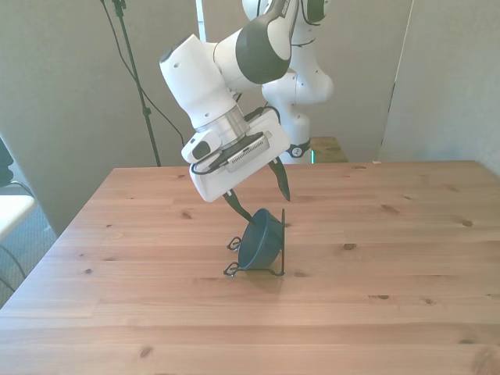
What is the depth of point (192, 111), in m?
0.505
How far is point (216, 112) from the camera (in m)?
0.499
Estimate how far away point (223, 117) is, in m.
0.504
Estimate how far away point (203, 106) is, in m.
0.495
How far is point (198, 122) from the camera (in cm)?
51.1
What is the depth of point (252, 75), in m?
0.497
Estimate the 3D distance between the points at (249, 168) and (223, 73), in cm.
17.1
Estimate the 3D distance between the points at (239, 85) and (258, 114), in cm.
6.6
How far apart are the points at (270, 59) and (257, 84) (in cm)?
6.1
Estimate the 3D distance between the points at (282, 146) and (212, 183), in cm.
15.0
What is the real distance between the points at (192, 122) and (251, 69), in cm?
13.1
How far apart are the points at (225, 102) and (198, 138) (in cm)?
7.6
